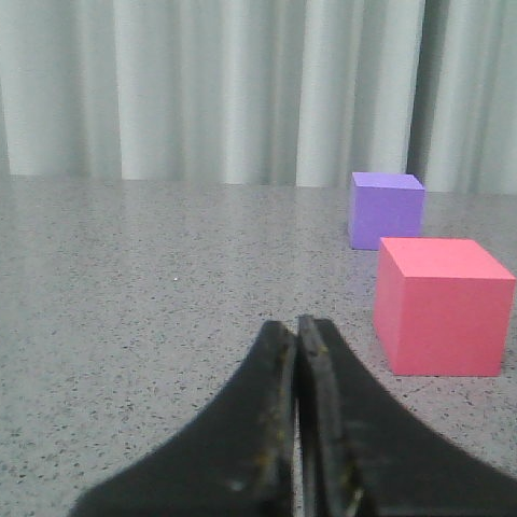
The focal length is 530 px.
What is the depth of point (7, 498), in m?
0.21
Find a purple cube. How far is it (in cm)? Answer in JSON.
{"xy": [386, 201], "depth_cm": 47.3}
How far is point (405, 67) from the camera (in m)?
0.67
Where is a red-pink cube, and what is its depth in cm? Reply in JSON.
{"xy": [443, 291], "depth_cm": 28.1}
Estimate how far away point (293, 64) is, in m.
0.69
